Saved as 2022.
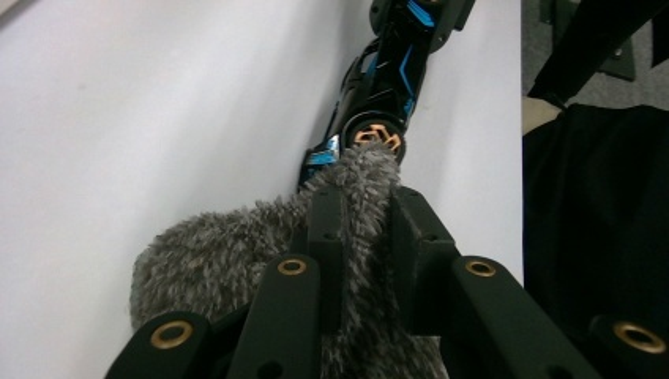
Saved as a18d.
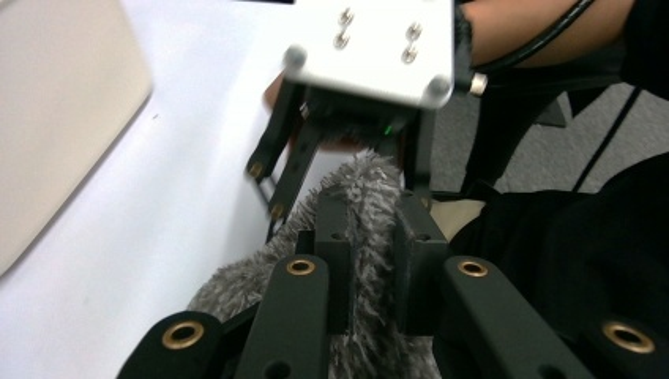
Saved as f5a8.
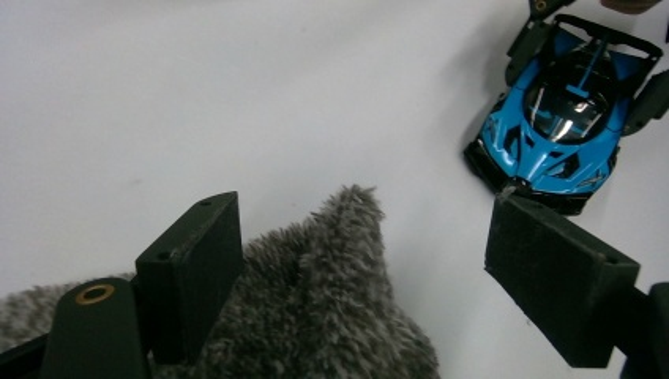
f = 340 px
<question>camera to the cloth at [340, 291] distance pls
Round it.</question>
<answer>Close to 4 inches.</answer>
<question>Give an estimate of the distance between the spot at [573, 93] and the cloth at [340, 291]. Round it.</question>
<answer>Roughly 7 inches.</answer>
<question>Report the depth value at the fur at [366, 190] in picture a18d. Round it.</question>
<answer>I'd say 4 inches.</answer>
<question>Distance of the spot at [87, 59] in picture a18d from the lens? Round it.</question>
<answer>The spot at [87, 59] in picture a18d sits about 10 inches away.</answer>
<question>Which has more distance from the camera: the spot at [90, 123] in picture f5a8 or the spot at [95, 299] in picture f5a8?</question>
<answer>The spot at [90, 123] in picture f5a8.</answer>
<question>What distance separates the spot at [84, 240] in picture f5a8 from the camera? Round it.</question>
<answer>Depth: 6 inches.</answer>
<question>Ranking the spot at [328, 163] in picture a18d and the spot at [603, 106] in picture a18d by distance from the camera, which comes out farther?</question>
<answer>It would be the spot at [603, 106] in picture a18d.</answer>
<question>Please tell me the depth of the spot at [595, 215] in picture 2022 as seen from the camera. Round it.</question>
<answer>The camera is 10 inches from the spot at [595, 215] in picture 2022.</answer>
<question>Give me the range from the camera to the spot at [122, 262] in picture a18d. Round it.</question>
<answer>11 inches from the camera.</answer>
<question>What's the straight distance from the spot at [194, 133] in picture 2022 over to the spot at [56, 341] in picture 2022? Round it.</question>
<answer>It comes to 5 inches.</answer>
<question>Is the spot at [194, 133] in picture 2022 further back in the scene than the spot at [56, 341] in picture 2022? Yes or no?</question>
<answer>Yes.</answer>
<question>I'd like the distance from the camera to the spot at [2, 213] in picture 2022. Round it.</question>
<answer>7 inches.</answer>
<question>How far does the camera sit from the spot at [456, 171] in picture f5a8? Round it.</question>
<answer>Around 8 inches.</answer>
